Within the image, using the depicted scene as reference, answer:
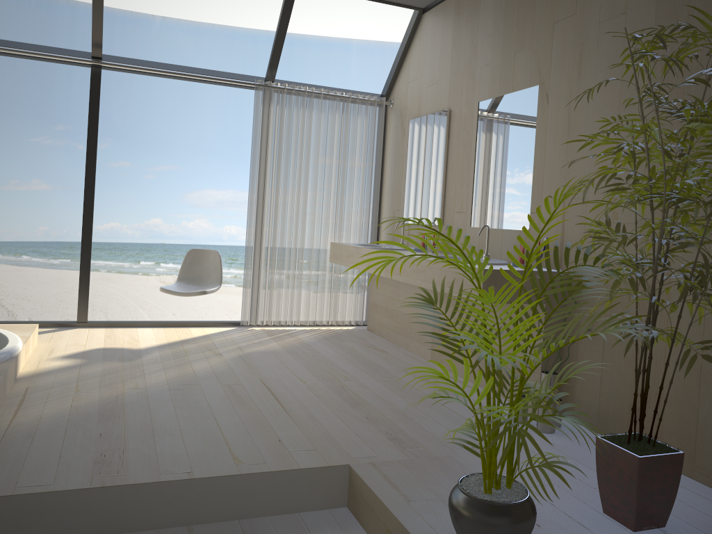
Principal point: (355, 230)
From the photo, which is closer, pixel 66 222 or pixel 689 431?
pixel 689 431

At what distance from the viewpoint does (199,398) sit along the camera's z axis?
321cm

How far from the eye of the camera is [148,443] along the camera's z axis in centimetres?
255

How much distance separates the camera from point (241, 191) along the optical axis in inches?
602

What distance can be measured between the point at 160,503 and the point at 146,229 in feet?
43.6

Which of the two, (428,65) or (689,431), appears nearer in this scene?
(689,431)

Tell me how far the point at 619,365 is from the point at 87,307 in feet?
12.8

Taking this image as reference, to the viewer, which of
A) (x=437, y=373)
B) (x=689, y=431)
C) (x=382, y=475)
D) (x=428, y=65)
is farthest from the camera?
(x=428, y=65)

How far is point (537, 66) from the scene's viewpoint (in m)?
3.66

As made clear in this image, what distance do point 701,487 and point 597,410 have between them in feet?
2.09

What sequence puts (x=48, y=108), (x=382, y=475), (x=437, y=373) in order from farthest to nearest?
1. (x=48, y=108)
2. (x=382, y=475)
3. (x=437, y=373)

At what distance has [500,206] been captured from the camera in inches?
155

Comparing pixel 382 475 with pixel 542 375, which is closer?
pixel 382 475

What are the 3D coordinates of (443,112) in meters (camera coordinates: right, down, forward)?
(0.66, -0.89, 4.64)

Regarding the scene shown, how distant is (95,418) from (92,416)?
0.09 feet

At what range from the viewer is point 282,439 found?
8.88ft

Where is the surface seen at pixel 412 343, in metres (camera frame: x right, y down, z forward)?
(0.43, 0.86, 4.68)

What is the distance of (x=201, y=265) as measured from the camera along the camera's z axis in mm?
4873

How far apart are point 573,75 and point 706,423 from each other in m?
1.85

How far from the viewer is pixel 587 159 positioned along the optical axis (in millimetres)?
3218

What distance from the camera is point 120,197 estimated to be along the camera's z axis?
14504 millimetres

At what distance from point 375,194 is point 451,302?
1.71 m

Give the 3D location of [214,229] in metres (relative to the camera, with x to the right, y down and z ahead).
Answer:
(-3.49, -0.01, 15.17)
